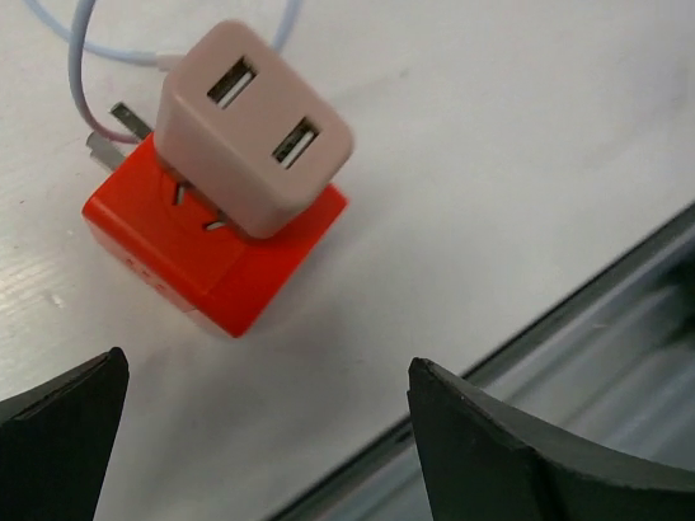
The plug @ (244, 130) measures 40 millimetres across.
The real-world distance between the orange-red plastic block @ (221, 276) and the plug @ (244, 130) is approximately 51 millimetres.
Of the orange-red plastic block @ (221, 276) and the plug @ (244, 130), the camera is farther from the orange-red plastic block.
